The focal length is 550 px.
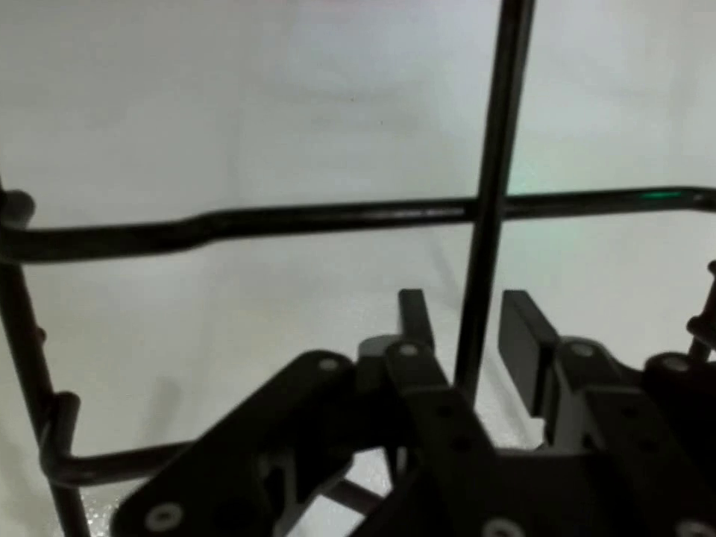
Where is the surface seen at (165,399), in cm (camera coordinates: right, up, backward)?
(-9.3, -6.4, -26.6)

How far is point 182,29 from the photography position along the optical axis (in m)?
0.288

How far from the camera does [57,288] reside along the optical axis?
262mm

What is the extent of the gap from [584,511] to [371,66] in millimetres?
274

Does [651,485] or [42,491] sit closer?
[651,485]

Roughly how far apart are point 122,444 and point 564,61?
0.329m

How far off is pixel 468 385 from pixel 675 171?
0.275 metres

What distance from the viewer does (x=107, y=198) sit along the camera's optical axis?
270mm

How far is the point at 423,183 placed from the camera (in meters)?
0.308

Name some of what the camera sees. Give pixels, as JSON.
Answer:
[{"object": "grating", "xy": [489, 209]}]

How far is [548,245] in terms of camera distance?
1.054ft

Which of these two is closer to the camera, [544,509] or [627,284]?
[544,509]

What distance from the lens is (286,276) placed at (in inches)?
11.24

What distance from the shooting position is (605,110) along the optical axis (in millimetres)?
341

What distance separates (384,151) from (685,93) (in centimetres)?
21.1

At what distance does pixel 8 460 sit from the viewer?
248 millimetres

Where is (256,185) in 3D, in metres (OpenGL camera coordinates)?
(-0.053, 0.044, -0.287)

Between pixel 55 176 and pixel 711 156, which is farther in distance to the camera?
pixel 711 156
